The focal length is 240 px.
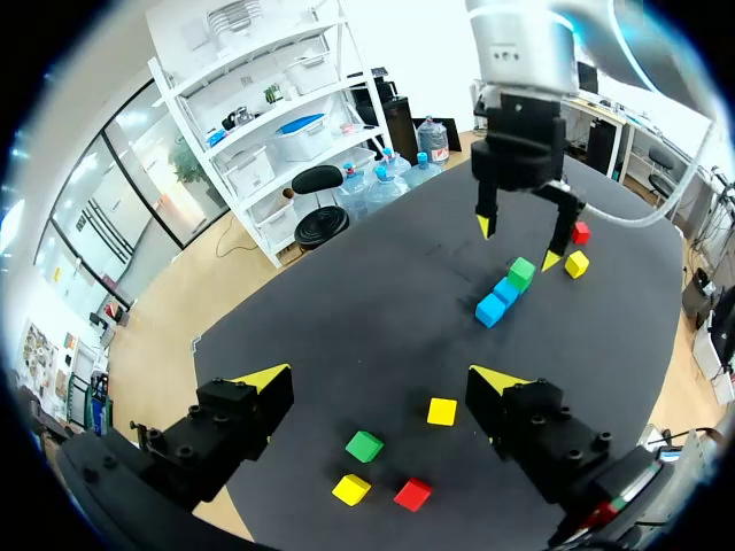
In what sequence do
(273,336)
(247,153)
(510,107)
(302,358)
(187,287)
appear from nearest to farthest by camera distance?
1. (510,107)
2. (302,358)
3. (273,336)
4. (247,153)
5. (187,287)

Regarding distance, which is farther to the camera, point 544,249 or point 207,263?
point 207,263

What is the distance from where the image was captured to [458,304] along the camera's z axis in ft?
1.14

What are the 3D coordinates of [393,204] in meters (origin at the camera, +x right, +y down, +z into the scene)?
(0.033, -0.171, 0.531)

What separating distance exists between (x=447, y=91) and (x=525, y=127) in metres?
2.65

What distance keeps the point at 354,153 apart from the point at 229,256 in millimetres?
1493

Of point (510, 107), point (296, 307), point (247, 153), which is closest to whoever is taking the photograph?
point (510, 107)

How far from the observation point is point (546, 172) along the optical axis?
144mm

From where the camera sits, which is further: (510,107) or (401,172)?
(401,172)

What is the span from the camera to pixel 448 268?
0.39 meters

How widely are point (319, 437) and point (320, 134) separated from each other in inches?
58.72

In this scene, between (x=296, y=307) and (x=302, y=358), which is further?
(x=296, y=307)

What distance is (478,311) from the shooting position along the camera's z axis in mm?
310

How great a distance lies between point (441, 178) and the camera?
0.56 metres

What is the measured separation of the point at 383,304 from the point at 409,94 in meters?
2.34

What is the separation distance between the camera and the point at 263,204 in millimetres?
1458

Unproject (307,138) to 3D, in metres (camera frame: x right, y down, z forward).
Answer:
(-0.421, -0.835, 1.201)

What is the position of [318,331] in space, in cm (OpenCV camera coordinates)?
(-9.8, 8.3, 37.8)

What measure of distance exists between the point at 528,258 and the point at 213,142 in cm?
146.0

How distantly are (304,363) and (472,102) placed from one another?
10.056 feet

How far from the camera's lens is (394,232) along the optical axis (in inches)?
18.70

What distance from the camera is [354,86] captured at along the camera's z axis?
1382mm

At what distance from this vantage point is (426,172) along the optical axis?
4.217 ft
